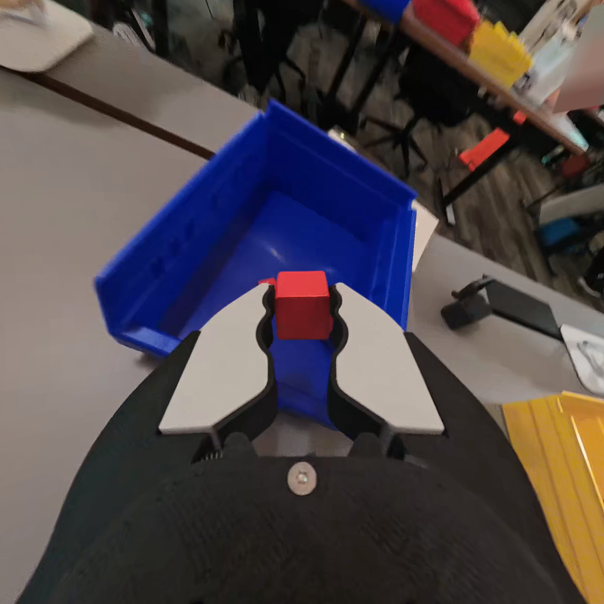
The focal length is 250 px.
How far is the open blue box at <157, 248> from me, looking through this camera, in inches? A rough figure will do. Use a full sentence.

In camera coordinates, the open blue box at <157, 248> has a depth of 7 inches.

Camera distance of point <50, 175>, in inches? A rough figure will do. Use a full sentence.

Point <50, 175> lies at roughly 10 inches from the camera.

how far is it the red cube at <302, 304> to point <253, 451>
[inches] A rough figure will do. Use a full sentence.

distance from the red cube at <302, 304> to point <253, 451> is roughly 3 inches

